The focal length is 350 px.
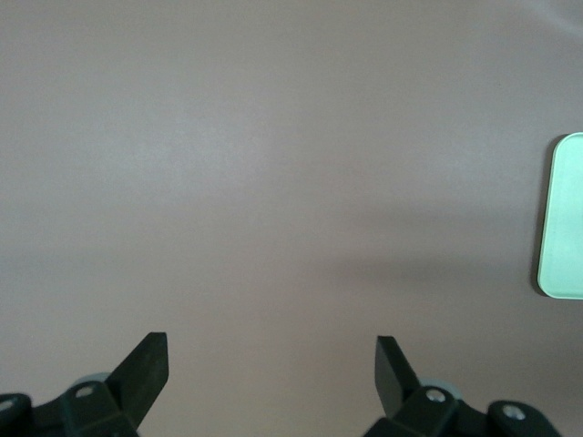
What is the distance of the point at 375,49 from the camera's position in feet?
1.791

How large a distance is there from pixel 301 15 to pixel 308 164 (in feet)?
0.749

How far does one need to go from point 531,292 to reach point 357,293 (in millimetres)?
290

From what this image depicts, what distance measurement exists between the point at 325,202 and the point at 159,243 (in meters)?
0.284

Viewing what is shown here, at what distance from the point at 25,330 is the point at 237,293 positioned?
1.242ft

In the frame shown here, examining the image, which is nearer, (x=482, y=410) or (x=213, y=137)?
(x=213, y=137)

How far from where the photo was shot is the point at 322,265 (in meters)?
0.586

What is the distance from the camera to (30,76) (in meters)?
0.562

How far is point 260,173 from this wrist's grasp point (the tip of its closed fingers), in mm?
433

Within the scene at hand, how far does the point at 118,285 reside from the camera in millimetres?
597

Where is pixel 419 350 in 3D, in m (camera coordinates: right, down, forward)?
(0.213, 0.219, 0.598)

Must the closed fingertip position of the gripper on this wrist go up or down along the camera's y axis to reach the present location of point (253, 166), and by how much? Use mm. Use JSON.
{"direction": "up", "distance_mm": 153}

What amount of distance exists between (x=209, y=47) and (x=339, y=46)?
203mm

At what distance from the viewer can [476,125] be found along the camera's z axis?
0.555m

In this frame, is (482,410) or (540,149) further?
(482,410)

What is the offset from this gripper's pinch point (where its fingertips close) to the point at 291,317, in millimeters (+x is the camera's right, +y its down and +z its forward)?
(5, 98, 432)

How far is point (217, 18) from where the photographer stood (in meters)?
0.546

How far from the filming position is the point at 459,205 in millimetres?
570

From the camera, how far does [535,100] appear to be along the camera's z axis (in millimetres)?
549

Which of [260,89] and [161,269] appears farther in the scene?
[161,269]

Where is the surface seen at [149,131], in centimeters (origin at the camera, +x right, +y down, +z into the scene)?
(-23.3, -14.7, 56.8)

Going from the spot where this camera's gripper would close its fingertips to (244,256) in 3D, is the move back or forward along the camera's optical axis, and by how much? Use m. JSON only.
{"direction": "forward", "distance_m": 0.422}

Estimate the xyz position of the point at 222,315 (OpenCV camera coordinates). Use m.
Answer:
(-0.122, 0.158, 0.598)

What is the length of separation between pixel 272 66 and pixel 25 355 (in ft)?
2.142

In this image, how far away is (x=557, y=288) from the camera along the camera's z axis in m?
0.575
